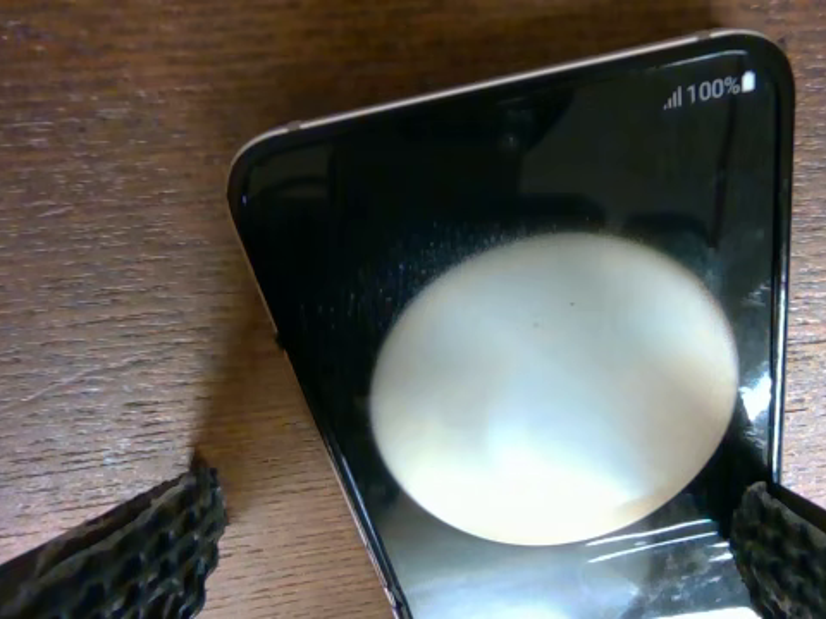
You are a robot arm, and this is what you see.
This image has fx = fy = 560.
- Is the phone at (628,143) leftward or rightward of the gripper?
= right
